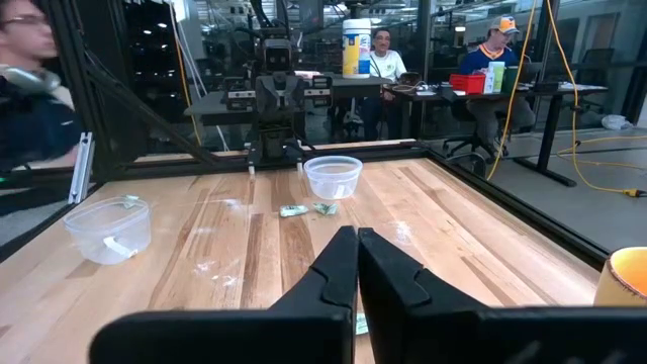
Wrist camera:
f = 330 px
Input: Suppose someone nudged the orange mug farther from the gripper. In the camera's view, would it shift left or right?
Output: Right
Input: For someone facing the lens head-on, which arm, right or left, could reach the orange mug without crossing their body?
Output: Left
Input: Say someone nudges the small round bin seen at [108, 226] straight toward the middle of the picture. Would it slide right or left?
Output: Right
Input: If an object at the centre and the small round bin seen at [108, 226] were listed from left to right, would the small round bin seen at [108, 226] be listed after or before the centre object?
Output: Before
